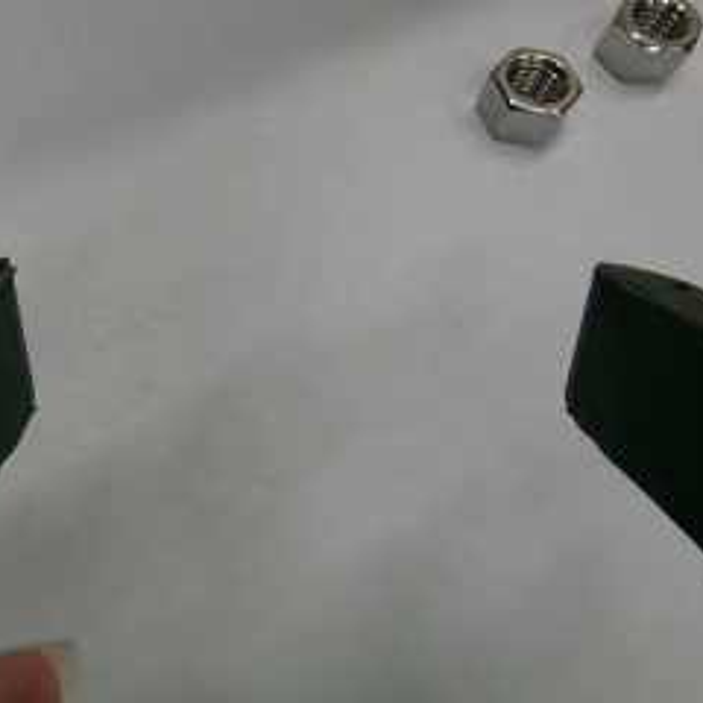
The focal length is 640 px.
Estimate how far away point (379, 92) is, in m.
0.17
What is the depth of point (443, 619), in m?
0.12
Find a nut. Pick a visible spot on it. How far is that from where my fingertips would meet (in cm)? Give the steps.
Where the fingertips would meet: pixel (291, 324), depth ≈ 10.8 cm
Nut: pixel (534, 86), depth ≈ 16.3 cm
Ahead = object depth − fingertip depth = 16.3 − 10.8 = 5.5 cm
Right of the fingertips ≈ 6.5 cm
Down from the fingertips ≈ -6.4 cm
Distance = √(ahead² + right² + down²) = √(5.5² + 6.5² + (-6.4)²) = 10.7 cm
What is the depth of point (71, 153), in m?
0.16
